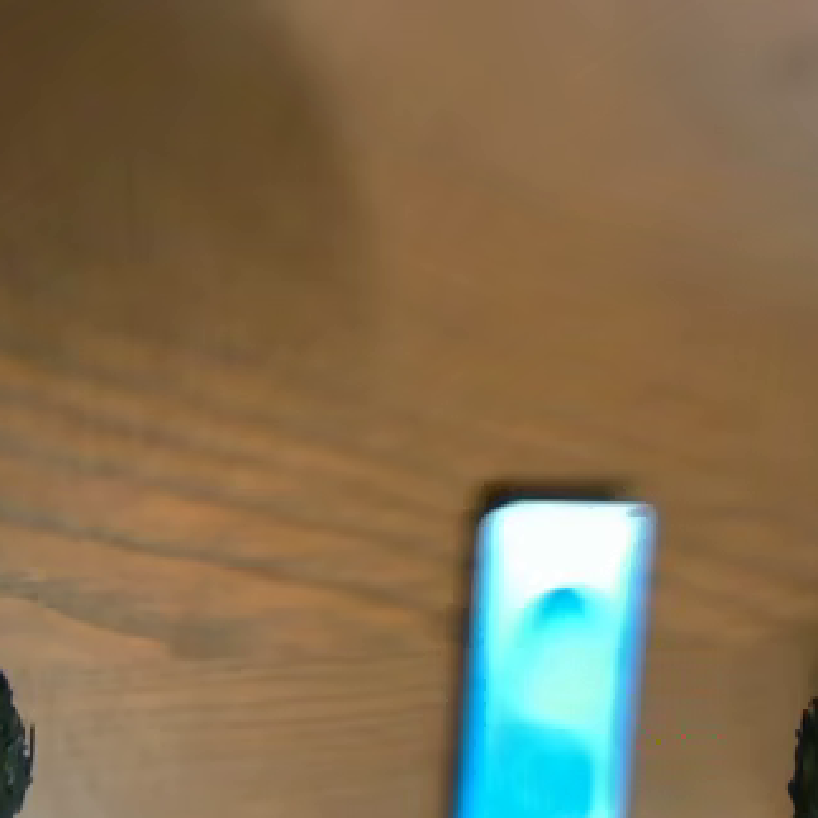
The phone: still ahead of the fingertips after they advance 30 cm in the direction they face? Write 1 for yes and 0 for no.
0

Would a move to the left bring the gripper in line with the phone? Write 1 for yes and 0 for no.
0

